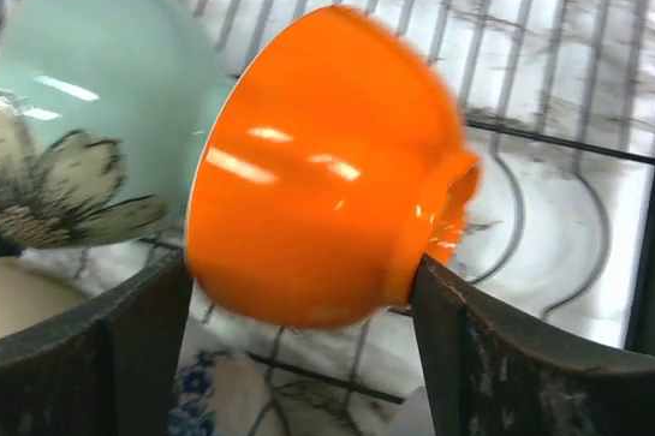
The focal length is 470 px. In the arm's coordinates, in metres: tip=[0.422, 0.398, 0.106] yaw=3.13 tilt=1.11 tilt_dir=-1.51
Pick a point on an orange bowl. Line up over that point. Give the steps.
Orange bowl: pixel (338, 171)
Where the gripper would land: (297, 265)
Gap right in the image ≈ 0.017 m
Gap up in the image ≈ 0.023 m
Image right, in the arm's axes = (cos(yaw), sin(yaw)) = (cos(3.13), sin(3.13)) = (-1.000, 0.012)
Image up, in the arm's axes = (-sin(yaw), cos(yaw)) = (-0.012, -1.000)
Move = gap right * image right + gap up * image up = 0.017 * (-1.000, 0.012) + 0.023 * (-0.012, -1.000) = (-0.017, -0.023) m
New position = tip + move = (0.422, 0.398) + (-0.017, -0.023) = (0.405, 0.375) m
Distance to move = sqrt((-0.017)^2 + (-0.023)^2) = 0.029 m
Already lined up (within 0.02 m)? 0.029 >= 0.02, so no
